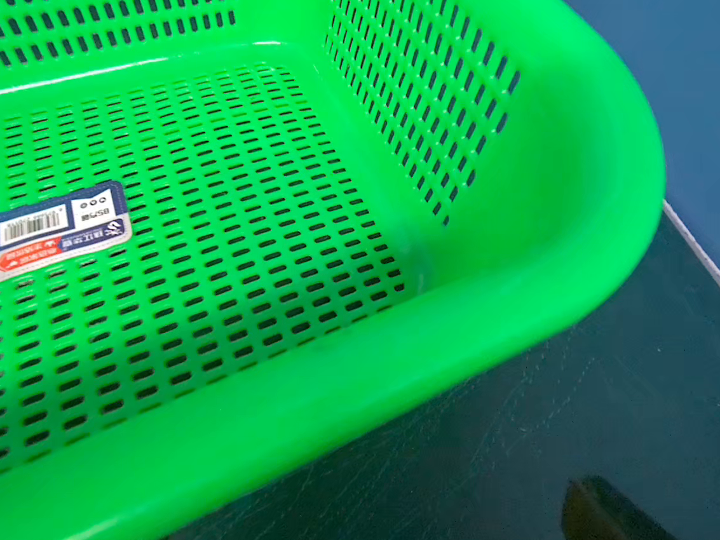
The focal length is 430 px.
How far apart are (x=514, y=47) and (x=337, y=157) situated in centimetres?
11.0

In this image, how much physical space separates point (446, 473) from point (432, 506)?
0.040 ft

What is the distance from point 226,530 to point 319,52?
243 millimetres

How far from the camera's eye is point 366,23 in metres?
0.216

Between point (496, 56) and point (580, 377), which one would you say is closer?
point (496, 56)

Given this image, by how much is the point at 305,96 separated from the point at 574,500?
23.1 cm

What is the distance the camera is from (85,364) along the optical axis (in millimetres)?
162

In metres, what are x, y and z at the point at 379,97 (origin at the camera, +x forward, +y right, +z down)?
(0.219, 0.009, -0.082)

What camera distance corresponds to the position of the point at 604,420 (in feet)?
0.578

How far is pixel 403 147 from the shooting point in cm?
20.8

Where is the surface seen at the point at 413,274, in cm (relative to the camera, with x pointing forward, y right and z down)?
(19.4, 2.4, 0.2)

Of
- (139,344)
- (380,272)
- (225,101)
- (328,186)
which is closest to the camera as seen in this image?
(139,344)

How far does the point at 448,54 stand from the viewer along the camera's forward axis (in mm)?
167

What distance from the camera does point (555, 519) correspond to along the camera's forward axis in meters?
0.155

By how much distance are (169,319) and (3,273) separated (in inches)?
2.97

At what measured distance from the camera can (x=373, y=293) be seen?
0.617ft

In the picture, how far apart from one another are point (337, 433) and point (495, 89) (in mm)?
124

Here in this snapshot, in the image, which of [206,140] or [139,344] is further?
[206,140]

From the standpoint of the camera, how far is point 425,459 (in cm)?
16.2

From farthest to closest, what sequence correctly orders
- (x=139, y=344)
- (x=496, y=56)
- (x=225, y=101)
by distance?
(x=225, y=101), (x=139, y=344), (x=496, y=56)

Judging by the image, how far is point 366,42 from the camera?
8.63 inches

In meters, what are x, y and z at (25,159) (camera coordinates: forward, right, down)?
(0.212, -0.167, -0.051)

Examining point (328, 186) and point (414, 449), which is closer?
point (414, 449)
